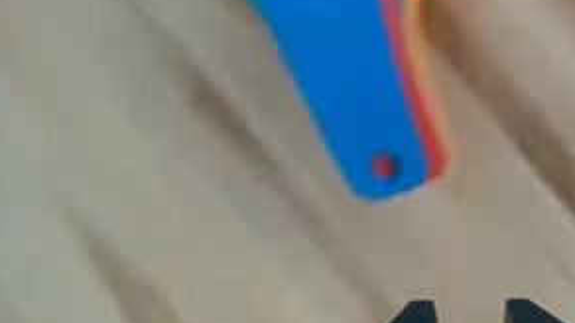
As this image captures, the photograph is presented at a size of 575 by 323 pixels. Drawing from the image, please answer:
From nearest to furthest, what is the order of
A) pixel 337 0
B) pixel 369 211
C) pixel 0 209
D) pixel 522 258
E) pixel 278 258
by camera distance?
pixel 337 0, pixel 522 258, pixel 369 211, pixel 278 258, pixel 0 209

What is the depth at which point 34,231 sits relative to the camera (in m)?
0.36

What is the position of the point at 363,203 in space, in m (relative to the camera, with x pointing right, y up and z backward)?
(0.035, -0.019, -0.287)

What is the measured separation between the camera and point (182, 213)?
1.071ft

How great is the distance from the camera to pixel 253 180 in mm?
310

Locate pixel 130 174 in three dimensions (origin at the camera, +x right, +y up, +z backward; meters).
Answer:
(-0.075, -0.007, -0.337)

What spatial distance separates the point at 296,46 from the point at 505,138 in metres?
0.10

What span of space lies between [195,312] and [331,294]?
0.07m

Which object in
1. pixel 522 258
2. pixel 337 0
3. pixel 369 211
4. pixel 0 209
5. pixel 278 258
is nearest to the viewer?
pixel 337 0

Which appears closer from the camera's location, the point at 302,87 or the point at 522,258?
the point at 302,87

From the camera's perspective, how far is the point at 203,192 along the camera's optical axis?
0.32 meters

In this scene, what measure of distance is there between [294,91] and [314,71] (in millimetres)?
81

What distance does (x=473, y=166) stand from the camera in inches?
10.45

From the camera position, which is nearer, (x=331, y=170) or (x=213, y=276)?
(x=331, y=170)

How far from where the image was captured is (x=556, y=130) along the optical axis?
0.820 feet

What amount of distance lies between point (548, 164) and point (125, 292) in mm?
221

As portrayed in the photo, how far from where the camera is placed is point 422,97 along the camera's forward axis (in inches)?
8.30

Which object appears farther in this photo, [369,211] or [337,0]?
[369,211]

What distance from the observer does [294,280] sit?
0.30m

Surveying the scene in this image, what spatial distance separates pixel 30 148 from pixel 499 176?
0.24 metres

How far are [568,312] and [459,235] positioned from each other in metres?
0.06

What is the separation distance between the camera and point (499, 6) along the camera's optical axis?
0.842ft

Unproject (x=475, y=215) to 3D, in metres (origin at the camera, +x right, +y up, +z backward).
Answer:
(0.081, -0.023, -0.266)
